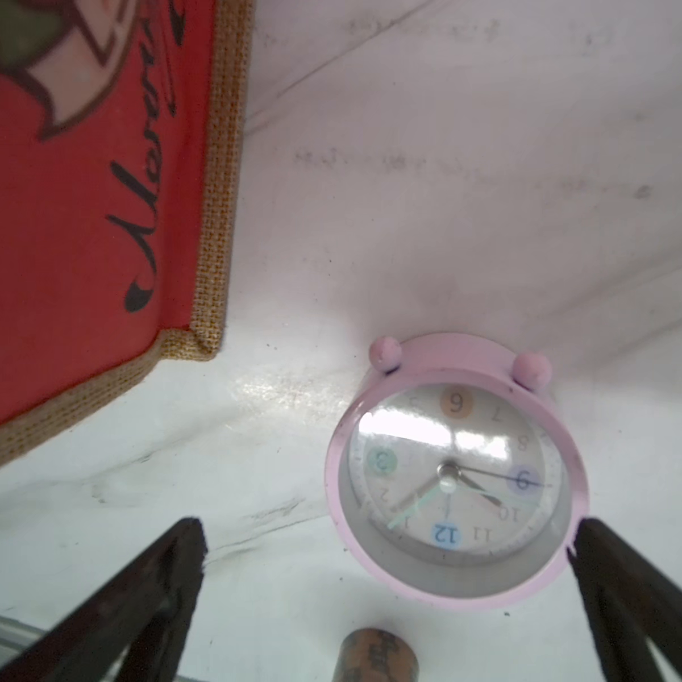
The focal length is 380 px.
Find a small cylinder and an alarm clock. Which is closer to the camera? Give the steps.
Small cylinder: at (380, 656), depth ≈ 17.4 cm
Alarm clock: at (456, 473), depth ≈ 13.5 cm
Depths: 13.5 < 17.4
Answer: alarm clock
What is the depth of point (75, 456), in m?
0.193
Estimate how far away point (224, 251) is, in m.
0.152
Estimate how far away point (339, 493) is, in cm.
13.1
